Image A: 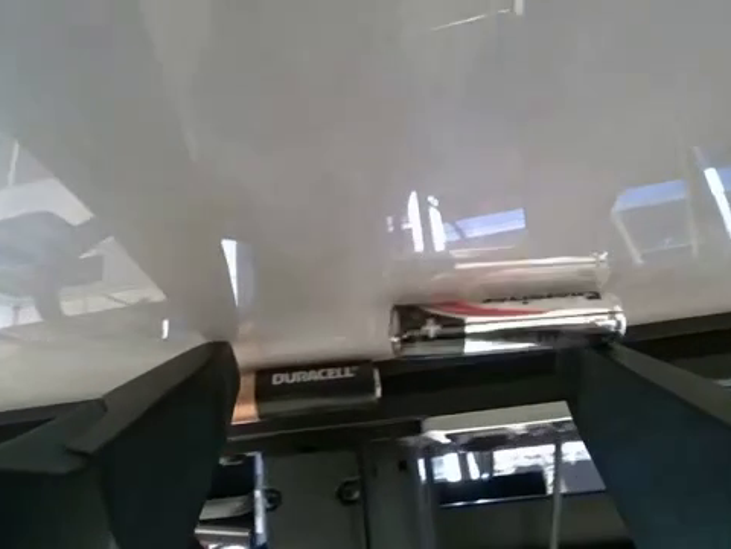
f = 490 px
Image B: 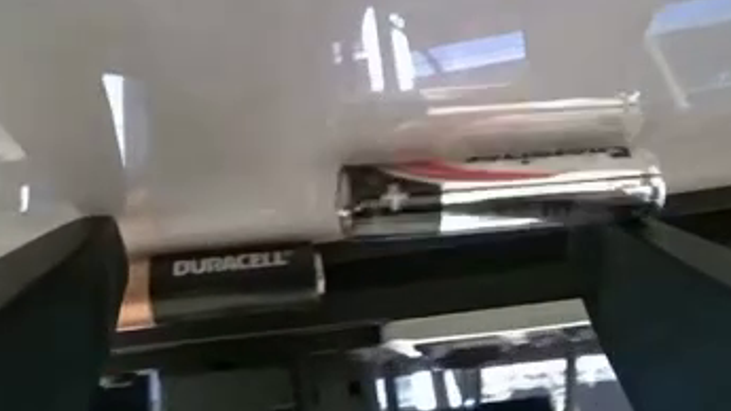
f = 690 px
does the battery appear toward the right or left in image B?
right
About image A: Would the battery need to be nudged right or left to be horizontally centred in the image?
left
